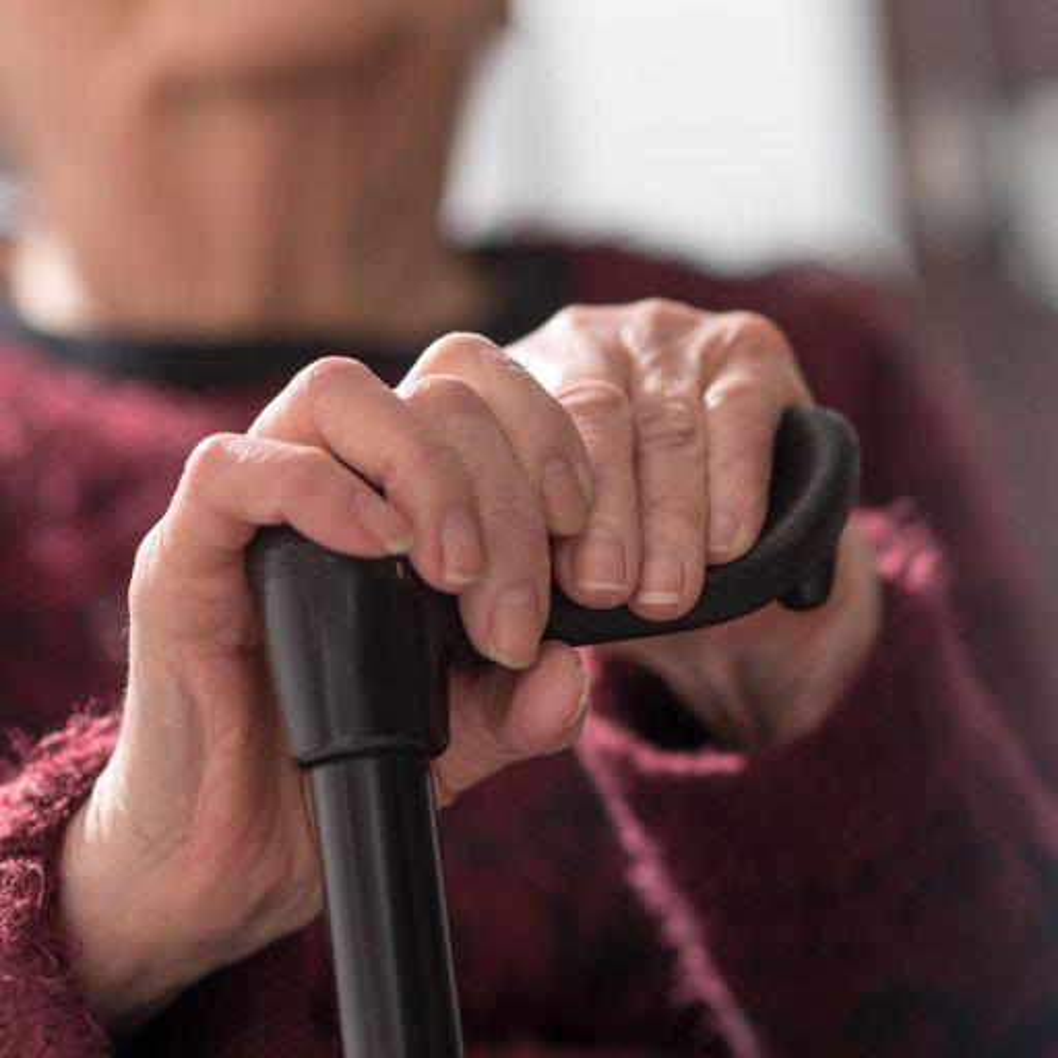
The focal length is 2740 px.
the rubber cane grip at column 728, row 585 ↔ the spot at column 773, row 573 distance (millimetres) ... 9
depth to the spot at column 406, row 556 (millimetres) ... 492
depth to the rubber cane grip at column 728, row 585 (millimetres) ... 523
